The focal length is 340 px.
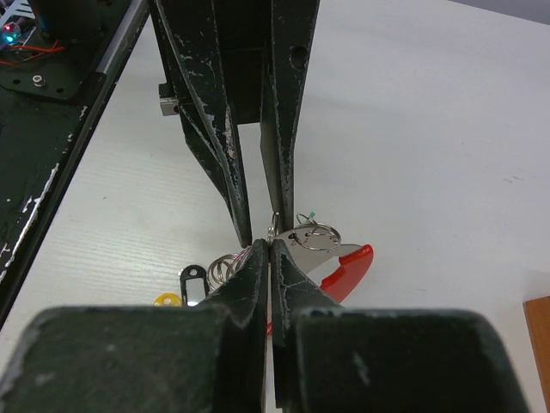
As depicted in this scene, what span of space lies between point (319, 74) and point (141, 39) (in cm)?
21.1

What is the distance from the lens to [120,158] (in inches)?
12.26

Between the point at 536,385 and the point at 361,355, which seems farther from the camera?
the point at 536,385

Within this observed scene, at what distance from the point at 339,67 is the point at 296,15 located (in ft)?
1.023

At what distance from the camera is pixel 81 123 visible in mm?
320

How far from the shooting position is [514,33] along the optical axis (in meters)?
0.514

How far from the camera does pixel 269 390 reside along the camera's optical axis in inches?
3.31

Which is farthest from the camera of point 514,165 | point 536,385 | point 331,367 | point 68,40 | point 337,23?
point 337,23

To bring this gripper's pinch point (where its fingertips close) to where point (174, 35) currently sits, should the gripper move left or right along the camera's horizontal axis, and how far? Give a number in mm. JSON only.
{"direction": "left", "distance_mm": 35}

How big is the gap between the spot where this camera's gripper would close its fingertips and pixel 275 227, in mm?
11

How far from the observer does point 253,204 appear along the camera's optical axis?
0.313m

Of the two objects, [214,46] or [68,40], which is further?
[68,40]

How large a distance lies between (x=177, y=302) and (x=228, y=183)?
0.155 metres

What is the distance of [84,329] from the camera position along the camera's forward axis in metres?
0.032

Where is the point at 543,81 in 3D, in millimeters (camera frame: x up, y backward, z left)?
(179, -471, -381)

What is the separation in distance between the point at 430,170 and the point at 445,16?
300 mm

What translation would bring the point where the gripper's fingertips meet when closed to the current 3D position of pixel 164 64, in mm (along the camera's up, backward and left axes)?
(90, -20, 54)

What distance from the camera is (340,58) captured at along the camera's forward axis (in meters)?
0.424

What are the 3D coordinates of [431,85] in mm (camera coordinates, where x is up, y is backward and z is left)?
(157, -428, -202)

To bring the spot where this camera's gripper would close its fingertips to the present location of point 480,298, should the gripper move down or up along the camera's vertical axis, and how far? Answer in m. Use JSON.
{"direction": "down", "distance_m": 0.067}

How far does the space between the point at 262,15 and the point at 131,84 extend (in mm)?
264

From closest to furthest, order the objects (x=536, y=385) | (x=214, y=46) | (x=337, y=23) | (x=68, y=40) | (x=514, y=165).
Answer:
(x=214, y=46), (x=536, y=385), (x=68, y=40), (x=514, y=165), (x=337, y=23)

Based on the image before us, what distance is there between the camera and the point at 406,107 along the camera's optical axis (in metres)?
0.402

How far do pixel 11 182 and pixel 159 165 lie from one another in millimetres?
121

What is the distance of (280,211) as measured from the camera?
0.153 meters

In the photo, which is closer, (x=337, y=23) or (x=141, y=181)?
(x=141, y=181)

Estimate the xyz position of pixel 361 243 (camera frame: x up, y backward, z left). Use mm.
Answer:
(-34, -312, -80)
